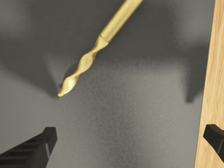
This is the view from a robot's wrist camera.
Prompt: I need to know whether the drill bit near (101, 42) is less than 42 mm from the hand's fingertips.
(A) Yes
(B) No
Response: (B) No

